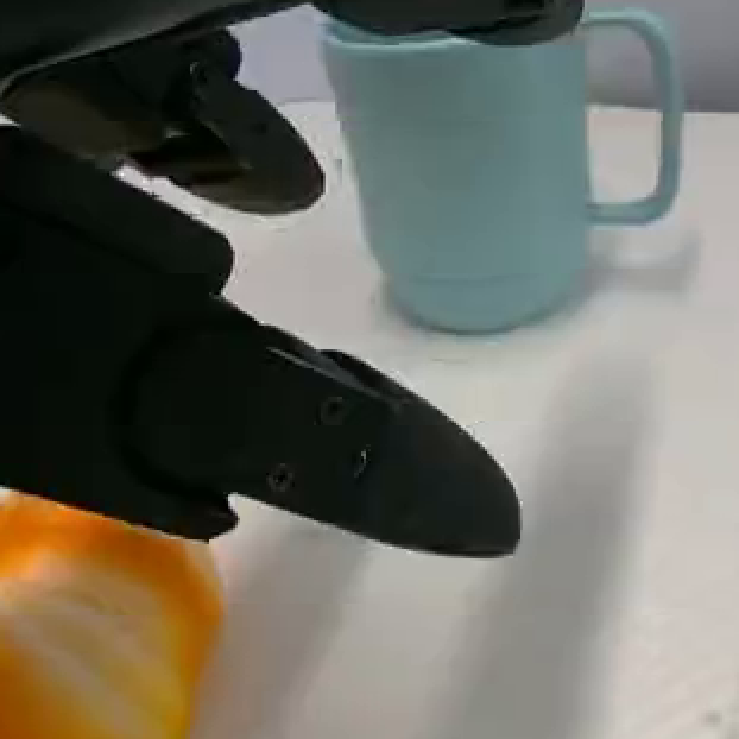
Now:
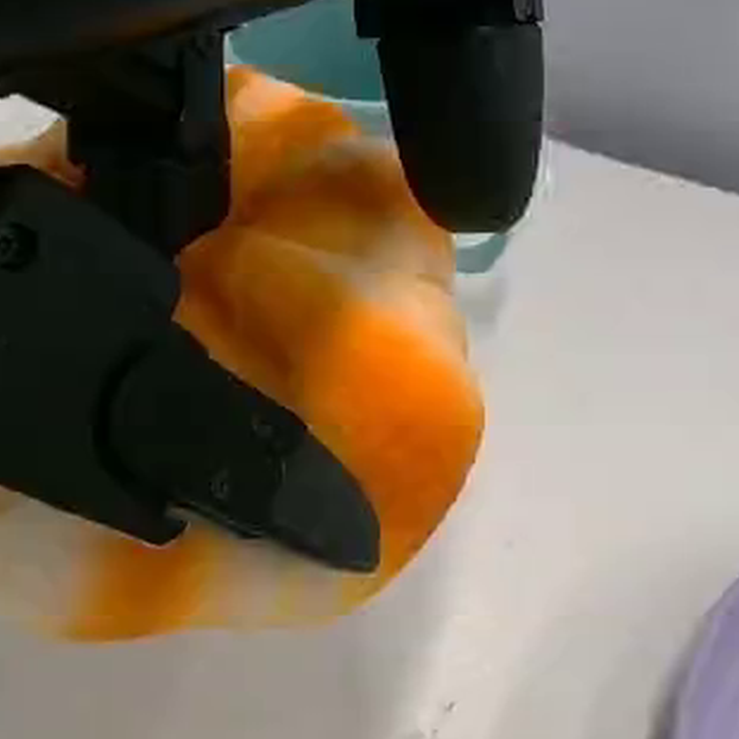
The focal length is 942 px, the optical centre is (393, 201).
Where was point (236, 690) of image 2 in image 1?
[468, 703]
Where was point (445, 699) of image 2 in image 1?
[733, 671]
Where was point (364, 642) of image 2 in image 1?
[613, 625]
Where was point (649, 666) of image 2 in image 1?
out of view
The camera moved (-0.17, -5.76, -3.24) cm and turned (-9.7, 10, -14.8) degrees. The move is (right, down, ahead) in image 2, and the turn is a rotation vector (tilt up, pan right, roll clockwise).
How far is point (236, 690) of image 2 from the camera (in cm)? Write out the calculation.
In image 1: (468, 703)
Lens distortion: too large to triangulate
Estimated depth ≈ 23.3 cm
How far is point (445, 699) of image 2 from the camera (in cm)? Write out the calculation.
In image 1: (733, 671)
Lens distortion: too large to triangulate
Estimated depth ≈ 24.0 cm
